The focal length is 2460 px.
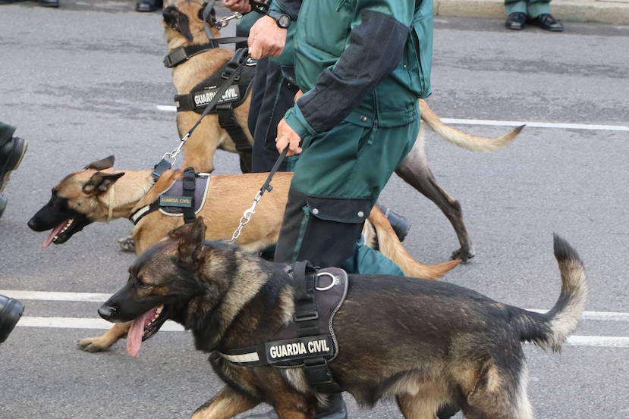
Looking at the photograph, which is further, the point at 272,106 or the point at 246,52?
the point at 246,52

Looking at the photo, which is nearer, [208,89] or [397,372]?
[397,372]

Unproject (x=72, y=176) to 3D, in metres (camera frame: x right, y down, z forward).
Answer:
(-1.05, -0.14, 10.70)

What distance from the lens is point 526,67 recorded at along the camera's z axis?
19881mm

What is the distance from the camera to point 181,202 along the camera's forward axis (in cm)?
993

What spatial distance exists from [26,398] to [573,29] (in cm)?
1419

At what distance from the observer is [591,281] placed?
466 inches

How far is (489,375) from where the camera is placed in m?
7.58

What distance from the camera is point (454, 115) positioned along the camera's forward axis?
17.0m

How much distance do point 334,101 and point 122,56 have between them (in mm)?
11469

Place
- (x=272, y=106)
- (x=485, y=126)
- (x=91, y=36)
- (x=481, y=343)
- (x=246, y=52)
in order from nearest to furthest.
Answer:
(x=481, y=343) → (x=272, y=106) → (x=246, y=52) → (x=485, y=126) → (x=91, y=36)

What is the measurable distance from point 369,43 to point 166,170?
3.22 m

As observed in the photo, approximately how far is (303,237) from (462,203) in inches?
217

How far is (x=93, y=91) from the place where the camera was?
17.1 meters

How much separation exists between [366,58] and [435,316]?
2.74 feet

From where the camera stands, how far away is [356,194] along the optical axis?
8.28 m

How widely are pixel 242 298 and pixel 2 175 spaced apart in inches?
200

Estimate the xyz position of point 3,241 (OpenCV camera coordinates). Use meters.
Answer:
(-1.56, 0.16, 12.37)

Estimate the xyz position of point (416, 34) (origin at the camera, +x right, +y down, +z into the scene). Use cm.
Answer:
(34, -57, 805)

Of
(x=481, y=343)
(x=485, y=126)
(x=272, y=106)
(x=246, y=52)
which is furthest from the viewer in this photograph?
(x=485, y=126)

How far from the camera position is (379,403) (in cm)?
937

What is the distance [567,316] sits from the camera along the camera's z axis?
317 inches

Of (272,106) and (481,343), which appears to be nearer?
(481,343)
